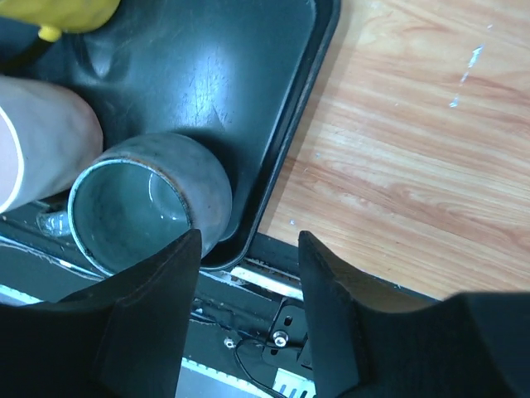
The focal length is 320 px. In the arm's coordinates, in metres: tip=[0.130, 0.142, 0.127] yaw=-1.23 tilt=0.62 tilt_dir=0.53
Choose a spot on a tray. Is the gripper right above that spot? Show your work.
Tray: pixel (219, 72)
Going straight down, the gripper lands at: (270, 192)
Error right in the image ≈ -0.042 m
Error up in the image ≈ 0.086 m
Image right, in the arm's axes = (cos(yaw), sin(yaw)) = (cos(-1.23), sin(-1.23)) = (0.334, -0.942)
Image up, in the arm's axes = (-sin(yaw), cos(yaw)) = (0.942, 0.334)
Move = error right × image right + error up × image up = -0.042 × (0.334, -0.942) + 0.086 × (0.942, 0.334) = (0.067, 0.068) m
New position = tip + move = (0.130, 0.142) + (0.067, 0.068) = (0.197, 0.210) m
Length of the move = √(0.067² + 0.068²) = 0.095 m
Lined up (within 0.02 m)? 0.095 ≥ 0.02, so no
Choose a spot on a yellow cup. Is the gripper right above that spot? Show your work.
Yellow cup: pixel (58, 16)
Going straight down, the gripper lands at: (270, 192)
Error right in the image ≈ -0.134 m
Error up in the image ≈ 0.115 m
Image right, in the arm's axes = (cos(yaw), sin(yaw)) = (cos(-1.23), sin(-1.23)) = (0.334, -0.942)
Image up, in the arm's axes = (-sin(yaw), cos(yaw)) = (0.942, 0.334)
Move = error right × image right + error up × image up = -0.134 × (0.334, -0.942) + 0.115 × (0.942, 0.334) = (0.064, 0.165) m
New position = tip + move = (0.130, 0.142) + (0.064, 0.165) = (0.194, 0.307) m
Length of the move = √(0.064² + 0.165²) = 0.177 m
Lined up (within 0.02 m)? 0.177 ≥ 0.02, so no
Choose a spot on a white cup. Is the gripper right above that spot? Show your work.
White cup: pixel (50, 128)
Going straight down, the gripper lands at: (270, 192)
Error right in the image ≈ -0.139 m
Error up in the image ≈ 0.046 m
Image right, in the arm's axes = (cos(yaw), sin(yaw)) = (cos(-1.23), sin(-1.23)) = (0.334, -0.942)
Image up, in the arm's axes = (-sin(yaw), cos(yaw)) = (0.942, 0.334)
Move = error right × image right + error up × image up = -0.139 × (0.334, -0.942) + 0.046 × (0.942, 0.334) = (-0.003, 0.146) m
New position = tip + move = (0.130, 0.142) + (-0.003, 0.146) = (0.127, 0.288) m
Length of the move = √((-0.003)² + 0.146²) = 0.146 m
Lined up (within 0.02 m)? 0.146 ≥ 0.02, so no
